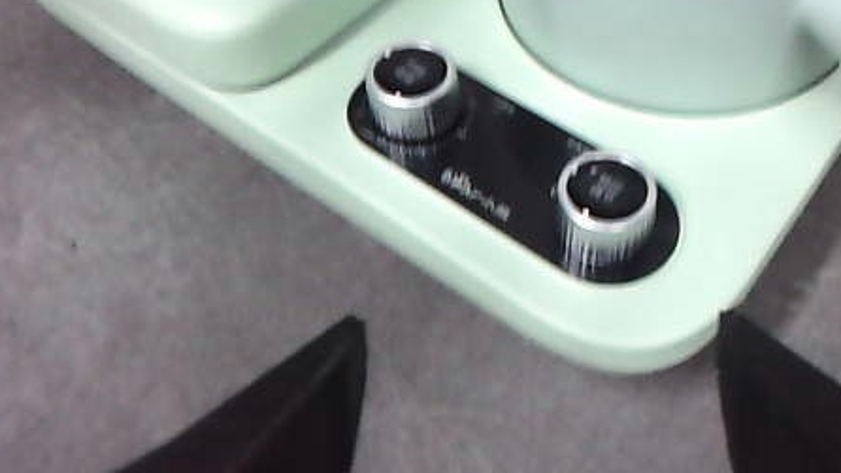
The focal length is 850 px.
The knob located at <604, 189> — how wide is it in reality?
[1] 0.032 m
[2] 0.068 m
Answer: 1
What's the camera's distance to the knob located at <604, 189>?
[1] 0.444 m
[2] 0.107 m
[3] 0.277 m
[4] 0.172 m
Answer: 3
